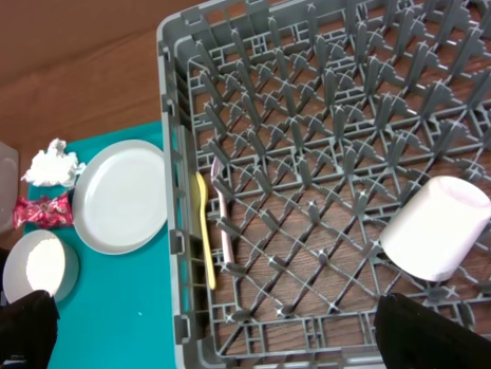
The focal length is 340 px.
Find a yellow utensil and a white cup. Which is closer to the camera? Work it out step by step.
Yellow utensil: at (199, 176), depth ~ 47.9 cm
White cup: at (431, 234), depth ~ 32.0 cm
Depths: 32.0 < 47.9
Answer: white cup
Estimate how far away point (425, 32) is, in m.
0.457
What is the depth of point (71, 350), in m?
0.503
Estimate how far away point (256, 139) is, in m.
0.445
